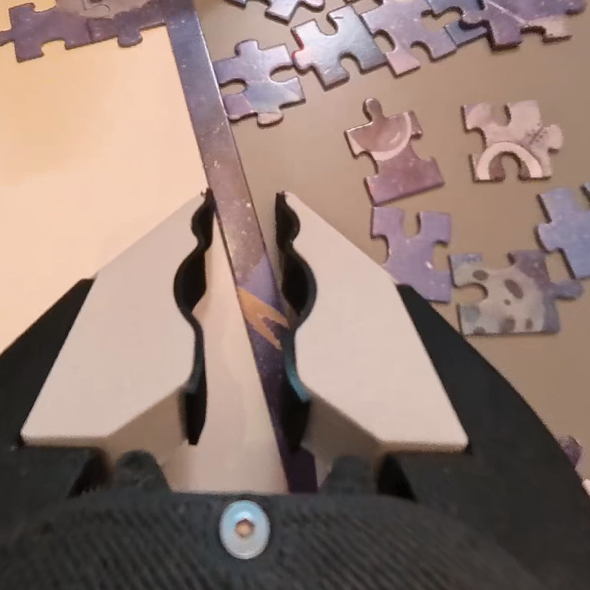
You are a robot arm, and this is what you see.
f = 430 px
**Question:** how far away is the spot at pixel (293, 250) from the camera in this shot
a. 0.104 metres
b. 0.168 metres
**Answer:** a. 0.104 metres

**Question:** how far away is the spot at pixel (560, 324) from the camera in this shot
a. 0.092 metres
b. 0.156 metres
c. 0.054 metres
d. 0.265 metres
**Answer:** b. 0.156 metres

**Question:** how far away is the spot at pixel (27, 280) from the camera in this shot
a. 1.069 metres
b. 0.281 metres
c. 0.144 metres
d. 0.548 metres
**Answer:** c. 0.144 metres

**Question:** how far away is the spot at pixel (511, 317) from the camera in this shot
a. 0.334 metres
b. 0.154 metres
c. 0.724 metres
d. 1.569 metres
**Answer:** b. 0.154 metres

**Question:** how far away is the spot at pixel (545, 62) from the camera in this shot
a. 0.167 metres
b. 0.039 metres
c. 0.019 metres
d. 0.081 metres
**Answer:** a. 0.167 metres

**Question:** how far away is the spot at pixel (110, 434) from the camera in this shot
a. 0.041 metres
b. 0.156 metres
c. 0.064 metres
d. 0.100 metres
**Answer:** c. 0.064 metres

